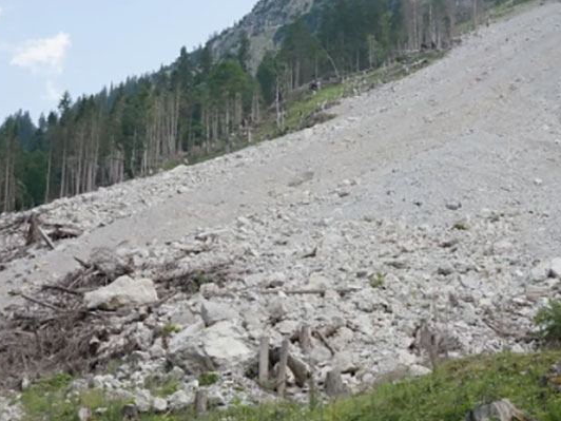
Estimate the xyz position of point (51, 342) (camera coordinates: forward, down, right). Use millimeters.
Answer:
(17594, 3269, -5661)

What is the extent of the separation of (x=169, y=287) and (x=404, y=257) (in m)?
6.67

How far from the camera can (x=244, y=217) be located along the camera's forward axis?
85.3 feet

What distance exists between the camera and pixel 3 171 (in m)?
65.2

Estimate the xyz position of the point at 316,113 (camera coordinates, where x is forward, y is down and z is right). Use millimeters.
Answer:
(57437, -7955, 3009)

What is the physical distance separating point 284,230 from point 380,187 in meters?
4.98

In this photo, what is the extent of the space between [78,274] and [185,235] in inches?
179

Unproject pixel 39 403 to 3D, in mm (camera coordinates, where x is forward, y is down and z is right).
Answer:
(14539, 3958, -4923)

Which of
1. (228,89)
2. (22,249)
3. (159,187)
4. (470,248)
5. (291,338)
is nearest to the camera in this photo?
(291,338)

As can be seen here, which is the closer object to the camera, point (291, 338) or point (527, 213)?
point (291, 338)

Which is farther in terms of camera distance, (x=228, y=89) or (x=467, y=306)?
(x=228, y=89)

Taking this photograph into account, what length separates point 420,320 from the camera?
15831 mm

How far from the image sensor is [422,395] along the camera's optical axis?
10403 mm

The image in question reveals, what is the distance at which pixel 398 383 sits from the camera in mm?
11878

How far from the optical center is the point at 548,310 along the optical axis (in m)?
14.4

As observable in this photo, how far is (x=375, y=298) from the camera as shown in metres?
17.0

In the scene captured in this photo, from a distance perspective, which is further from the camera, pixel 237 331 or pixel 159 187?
pixel 159 187

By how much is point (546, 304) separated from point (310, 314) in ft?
18.3

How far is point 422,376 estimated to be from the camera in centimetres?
1198

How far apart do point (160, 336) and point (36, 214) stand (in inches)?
666

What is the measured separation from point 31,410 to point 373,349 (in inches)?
280

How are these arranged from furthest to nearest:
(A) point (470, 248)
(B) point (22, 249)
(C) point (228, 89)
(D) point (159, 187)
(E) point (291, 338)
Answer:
(C) point (228, 89)
(D) point (159, 187)
(B) point (22, 249)
(A) point (470, 248)
(E) point (291, 338)

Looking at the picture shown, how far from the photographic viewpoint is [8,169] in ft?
211
